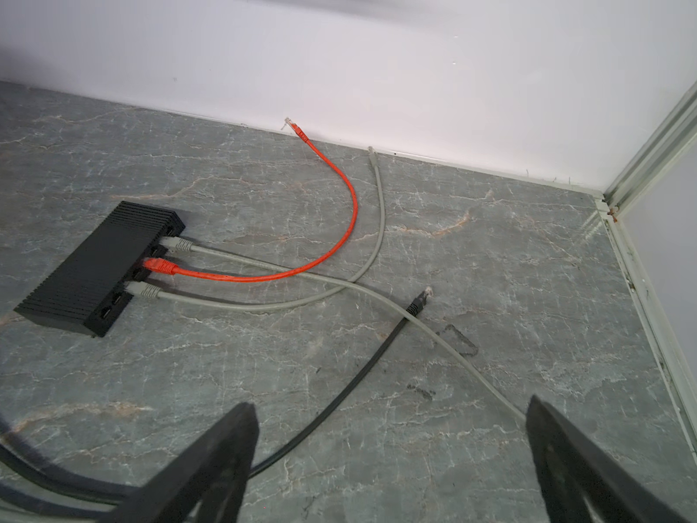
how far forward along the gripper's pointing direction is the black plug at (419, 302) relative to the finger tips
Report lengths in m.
0.206 m
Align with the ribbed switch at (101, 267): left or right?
left
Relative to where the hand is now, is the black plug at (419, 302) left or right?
right
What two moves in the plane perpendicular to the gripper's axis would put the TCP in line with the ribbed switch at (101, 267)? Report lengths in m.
0.295 m left; 0.062 m down
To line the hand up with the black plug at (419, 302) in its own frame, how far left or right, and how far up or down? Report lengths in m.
0.034 m right; 0.108 m down
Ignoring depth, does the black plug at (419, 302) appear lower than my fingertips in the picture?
no
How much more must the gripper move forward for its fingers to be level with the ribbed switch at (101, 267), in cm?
20.3 cm
